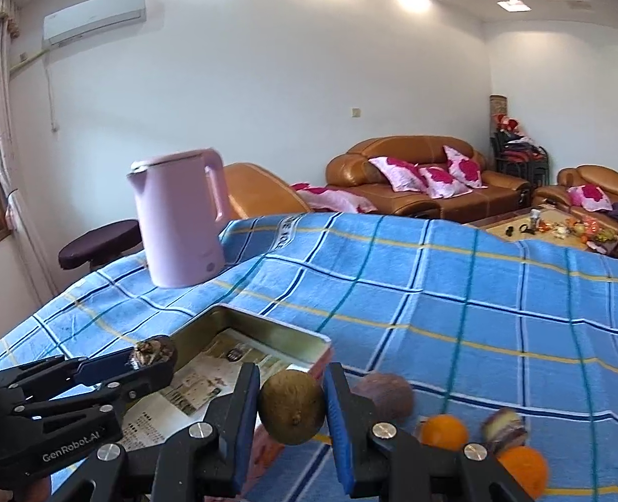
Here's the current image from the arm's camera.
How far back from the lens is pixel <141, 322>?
0.378 m

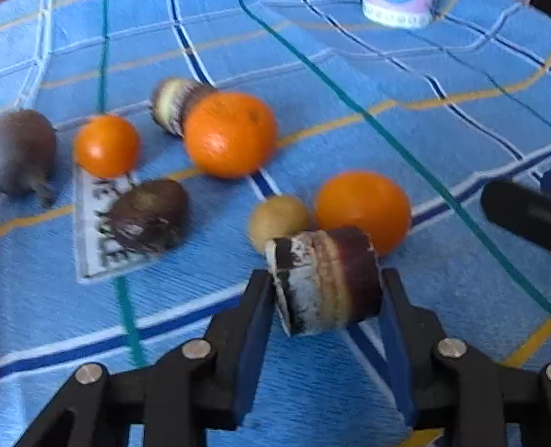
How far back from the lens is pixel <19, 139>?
0.152 m

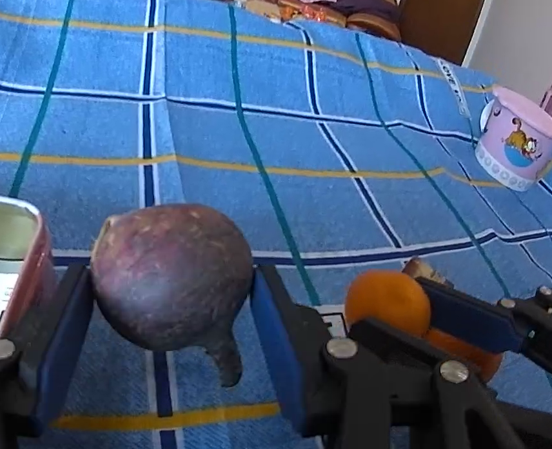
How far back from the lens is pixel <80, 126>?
0.240 m

